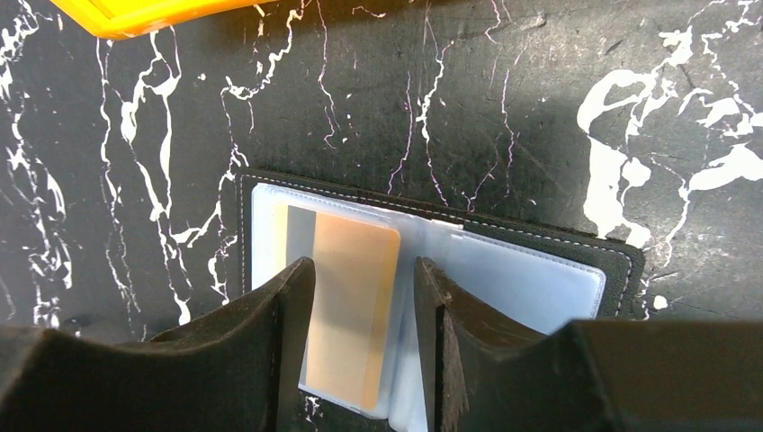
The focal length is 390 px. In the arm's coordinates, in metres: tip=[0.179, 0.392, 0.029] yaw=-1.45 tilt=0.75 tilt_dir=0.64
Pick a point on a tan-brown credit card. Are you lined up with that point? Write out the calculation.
Tan-brown credit card: at (353, 297)
Going straight down, the gripper lands at: (368, 261)
Gap right in the picture ≈ -0.007 m
Gap up in the picture ≈ -0.016 m
Picture right, in the arm's axes = (cos(yaw), sin(yaw)) = (cos(-1.45), sin(-1.45)) = (0.121, -0.993)
Picture up, in the arm's axes = (-sin(yaw), cos(yaw)) = (0.993, 0.121)
Move = gap right × picture right + gap up × picture up = -0.007 × (0.121, -0.993) + (-0.016) × (0.993, 0.121) = (-0.017, 0.005) m
Target = tip + move = (0.179, 0.392) + (-0.017, 0.005) = (0.162, 0.397) m
Distance to move = √((-0.017)² + 0.005²) = 0.018 m
Lined up (within 0.02 m)? 0.018 < 0.02, so yes
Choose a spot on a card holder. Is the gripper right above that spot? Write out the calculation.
Card holder: at (531, 283)
Going straight down, the gripper lands at: (368, 261)
Gap right in the picture ≈ 0.061 m
Gap up in the picture ≈ -0.001 m
Picture right, in the arm's axes = (cos(yaw), sin(yaw)) = (cos(-1.45), sin(-1.45)) = (0.121, -0.993)
Picture up, in the arm's axes = (-sin(yaw), cos(yaw)) = (0.993, 0.121)
Move = gap right × picture right + gap up × picture up = 0.061 × (0.121, -0.993) + (-0.001) × (0.993, 0.121) = (0.006, -0.061) m
Target = tip + move = (0.179, 0.392) + (0.006, -0.061) = (0.185, 0.331) m
Distance to move = √(0.006² + (-0.061)²) = 0.061 m
Lined up (within 0.02 m)? 0.061 ≥ 0.02, so no
